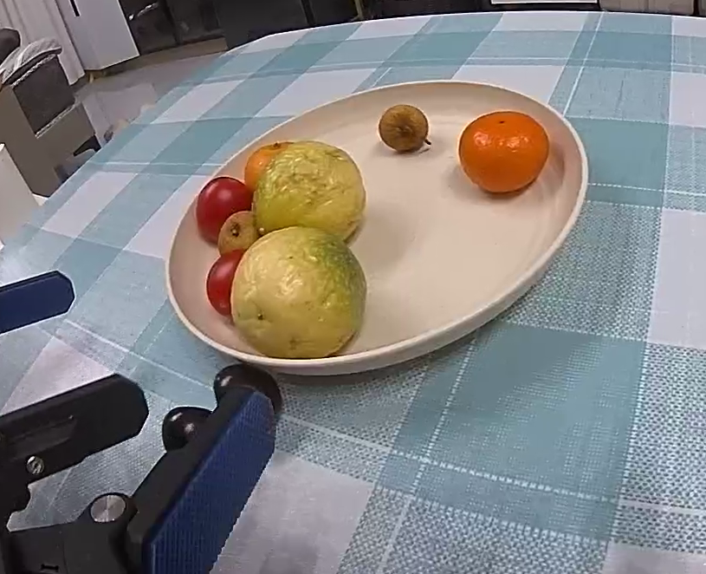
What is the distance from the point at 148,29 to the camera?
2612 millimetres

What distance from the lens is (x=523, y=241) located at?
0.220 m

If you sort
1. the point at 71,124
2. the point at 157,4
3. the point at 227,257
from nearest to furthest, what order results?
the point at 227,257, the point at 71,124, the point at 157,4

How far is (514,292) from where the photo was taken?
17.2 cm

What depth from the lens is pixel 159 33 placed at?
8.529 ft

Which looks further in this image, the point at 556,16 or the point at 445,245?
the point at 556,16

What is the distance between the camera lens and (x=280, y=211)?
8.89 inches

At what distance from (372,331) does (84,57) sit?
3764mm

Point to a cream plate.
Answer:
(538,247)

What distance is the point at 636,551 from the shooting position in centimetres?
12.5

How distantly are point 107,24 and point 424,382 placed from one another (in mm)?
3404

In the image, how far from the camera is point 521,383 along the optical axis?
0.179 m

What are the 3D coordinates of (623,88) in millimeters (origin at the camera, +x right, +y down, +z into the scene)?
(170, -129, 294)

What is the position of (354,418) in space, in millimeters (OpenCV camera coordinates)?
(-1, 48, 193)

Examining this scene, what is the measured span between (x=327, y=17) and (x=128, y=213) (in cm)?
186.6

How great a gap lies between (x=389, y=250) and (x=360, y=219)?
22mm

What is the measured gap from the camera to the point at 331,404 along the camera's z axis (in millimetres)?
201

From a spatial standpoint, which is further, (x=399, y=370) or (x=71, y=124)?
(x=71, y=124)
